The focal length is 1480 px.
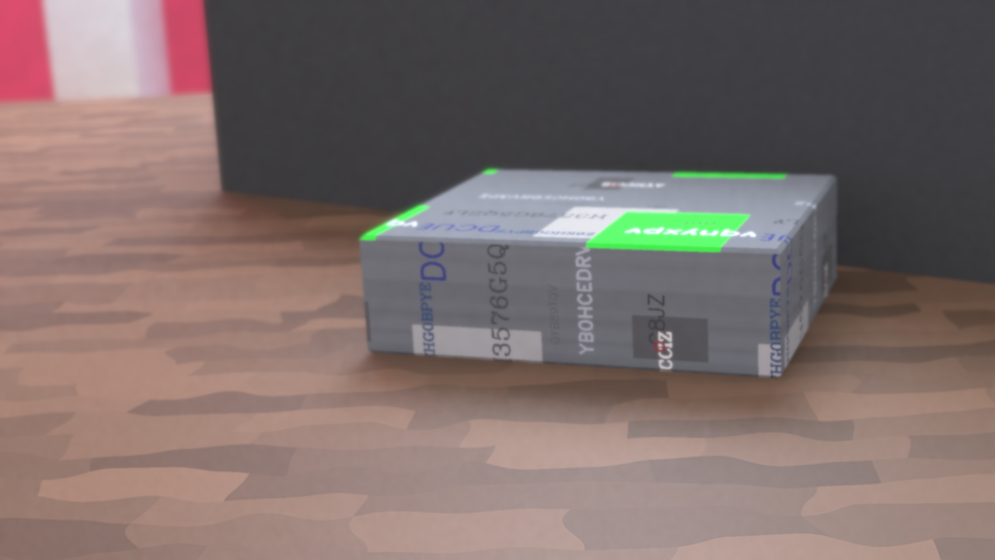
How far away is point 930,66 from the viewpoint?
33.1cm

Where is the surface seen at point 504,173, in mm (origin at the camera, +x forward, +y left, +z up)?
(359, -2, 26)

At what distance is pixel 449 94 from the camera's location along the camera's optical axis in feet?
1.382

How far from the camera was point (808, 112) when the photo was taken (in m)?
0.353

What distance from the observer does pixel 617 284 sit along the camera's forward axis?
28.4 cm

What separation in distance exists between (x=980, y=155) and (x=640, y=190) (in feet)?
0.248

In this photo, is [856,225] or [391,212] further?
[391,212]

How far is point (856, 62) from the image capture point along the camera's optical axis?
0.342 meters

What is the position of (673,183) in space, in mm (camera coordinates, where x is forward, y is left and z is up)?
(337, -40, 22)

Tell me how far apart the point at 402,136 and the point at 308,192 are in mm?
46

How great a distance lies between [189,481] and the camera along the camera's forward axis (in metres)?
0.243

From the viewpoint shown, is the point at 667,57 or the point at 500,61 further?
the point at 500,61

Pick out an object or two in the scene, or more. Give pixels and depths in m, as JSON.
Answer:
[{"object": "box", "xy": [606, 271], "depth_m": 0.284}]

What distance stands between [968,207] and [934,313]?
0.107 feet

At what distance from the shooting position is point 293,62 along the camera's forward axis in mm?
458

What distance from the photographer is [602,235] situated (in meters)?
0.290

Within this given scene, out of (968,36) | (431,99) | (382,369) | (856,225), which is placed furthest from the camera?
(431,99)

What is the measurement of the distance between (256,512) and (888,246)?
0.592ft
